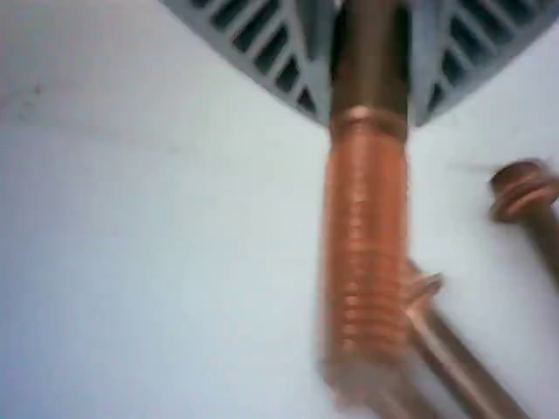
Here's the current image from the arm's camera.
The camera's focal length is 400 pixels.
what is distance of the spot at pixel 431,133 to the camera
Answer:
Around 8.0 inches
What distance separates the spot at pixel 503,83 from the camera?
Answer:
Around 7.5 inches
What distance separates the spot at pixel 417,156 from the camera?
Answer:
Around 8.2 inches
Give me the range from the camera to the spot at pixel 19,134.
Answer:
Around 8.3 inches
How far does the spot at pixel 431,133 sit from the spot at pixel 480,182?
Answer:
Around 1.6 inches
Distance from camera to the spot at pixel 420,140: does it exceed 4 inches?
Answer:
Yep
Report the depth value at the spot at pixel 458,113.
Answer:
Around 7.8 inches
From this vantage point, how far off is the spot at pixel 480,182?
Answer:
Around 8.3 inches
